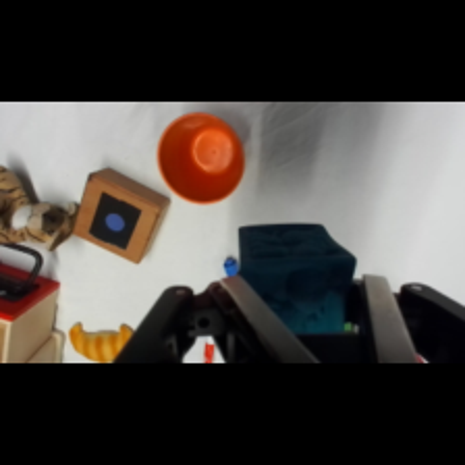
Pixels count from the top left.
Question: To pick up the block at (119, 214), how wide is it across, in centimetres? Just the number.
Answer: 9.1

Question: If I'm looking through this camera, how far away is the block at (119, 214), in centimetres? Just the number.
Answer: 29.6

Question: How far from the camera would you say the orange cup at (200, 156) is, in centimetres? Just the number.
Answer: 29.6

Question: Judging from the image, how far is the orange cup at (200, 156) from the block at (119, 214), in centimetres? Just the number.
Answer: 11.8

